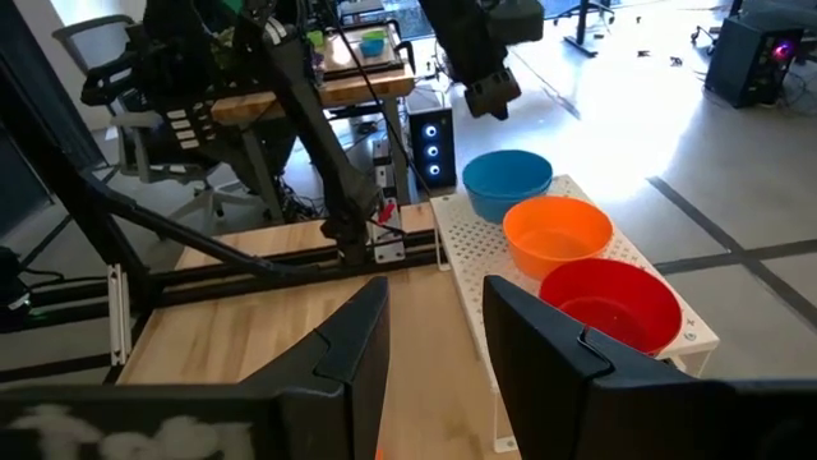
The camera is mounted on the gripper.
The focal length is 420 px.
Prompt: Down or up in the picture: which way must the orange bowl at <557, 228> go to end up at the red bowl at <614, 298>?
[A] up [B] down
Response: B

Prompt: Hey, is the white perforated rack at <475, 243> at most 320 mm away from the gripper's fingertips if you measure in a straight line?
[A] No [B] Yes
Response: A

Prompt: What horizontal direction, left or right, takes the red bowl at <614, 298> to the white perforated rack at <475, 243> in this picture?
[A] left [B] right
Response: A

Prompt: Image-frame direction for moving the orange bowl at <557, 228> into line with the gripper: left or right?
[A] right [B] left
Response: B

